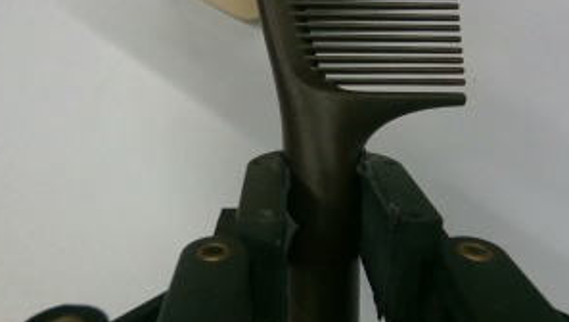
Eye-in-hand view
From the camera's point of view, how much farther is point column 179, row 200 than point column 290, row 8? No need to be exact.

11 centimeters

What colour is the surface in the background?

It is a pale grey or off-white.

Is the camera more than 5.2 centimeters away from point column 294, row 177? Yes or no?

Yes

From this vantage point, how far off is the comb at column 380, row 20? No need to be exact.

8 centimeters

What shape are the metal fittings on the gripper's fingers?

Round, like small rings

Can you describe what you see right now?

I see a dark comb held upright by its handle between the two jaws of my gripper, with a plain pale surface behind it.

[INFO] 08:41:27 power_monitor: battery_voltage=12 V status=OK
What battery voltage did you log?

12 V

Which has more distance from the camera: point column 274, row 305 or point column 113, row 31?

Point column 113, row 31

